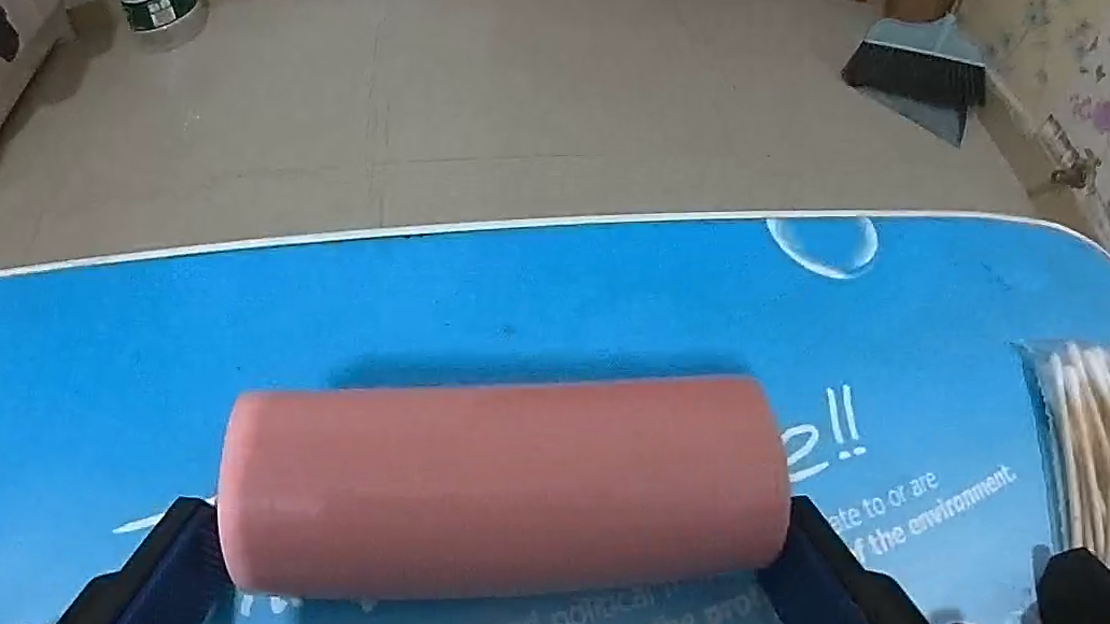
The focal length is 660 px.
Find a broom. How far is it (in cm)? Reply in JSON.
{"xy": [933, 65], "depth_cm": 98.2}
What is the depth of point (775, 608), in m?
0.10
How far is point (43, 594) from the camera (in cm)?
10.3
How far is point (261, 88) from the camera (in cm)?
107.9
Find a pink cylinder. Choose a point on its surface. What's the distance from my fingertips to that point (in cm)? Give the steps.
Where the fingertips would meet: pixel (491, 488), depth ≈ 13.1 cm
Pink cylinder: pixel (538, 487), depth ≈ 9.1 cm
Forward = object depth - fingertip depth = 9.1 - 13.1 = -4.0 cm
Right of the fingertips ≈ 0.7 cm
Down from the fingertips ≈ -1.1 cm
Distance = sqrt(forward^2 + right^2 + down^2) = sqrt((-4.0)^2 + 0.7^2 + (-1.1)^2) = 4.2 cm
